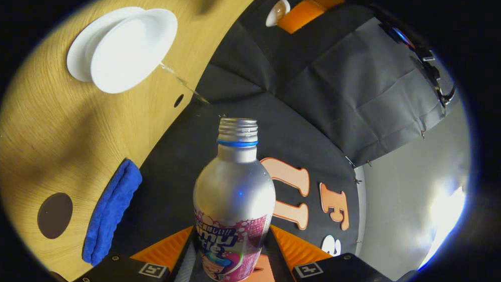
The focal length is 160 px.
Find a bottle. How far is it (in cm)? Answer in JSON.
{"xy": [234, 190], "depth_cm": 9.2}
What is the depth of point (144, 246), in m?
0.352
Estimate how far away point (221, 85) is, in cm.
65.6
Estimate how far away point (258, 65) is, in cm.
67.7
